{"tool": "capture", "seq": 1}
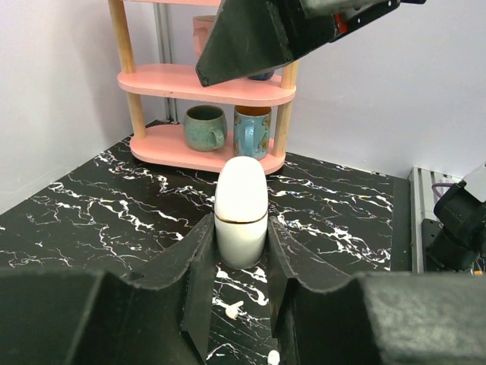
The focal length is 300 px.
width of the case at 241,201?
22mm

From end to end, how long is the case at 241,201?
49mm

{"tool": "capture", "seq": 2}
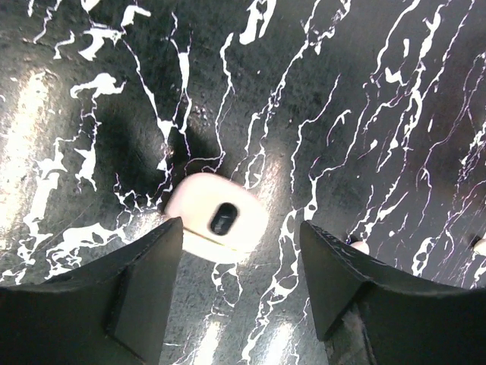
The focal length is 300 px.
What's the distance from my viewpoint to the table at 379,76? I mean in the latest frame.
200mm

